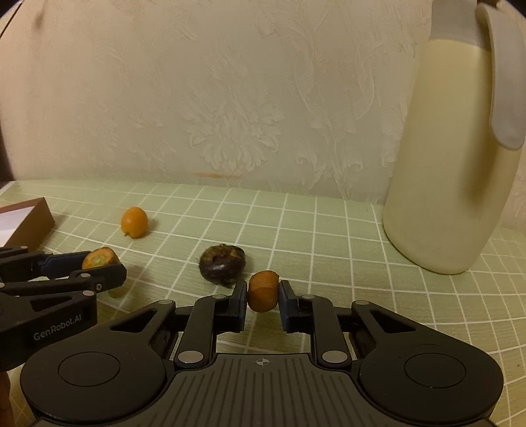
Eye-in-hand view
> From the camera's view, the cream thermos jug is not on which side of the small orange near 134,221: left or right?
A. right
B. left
B.
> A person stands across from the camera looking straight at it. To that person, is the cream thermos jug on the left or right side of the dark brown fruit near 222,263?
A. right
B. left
B.
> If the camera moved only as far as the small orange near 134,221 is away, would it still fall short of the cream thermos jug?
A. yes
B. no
B.
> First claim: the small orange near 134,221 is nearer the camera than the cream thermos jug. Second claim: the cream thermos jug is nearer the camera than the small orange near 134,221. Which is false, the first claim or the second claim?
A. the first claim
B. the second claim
A.
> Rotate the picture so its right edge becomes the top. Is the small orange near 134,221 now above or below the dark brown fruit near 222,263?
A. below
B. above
A.
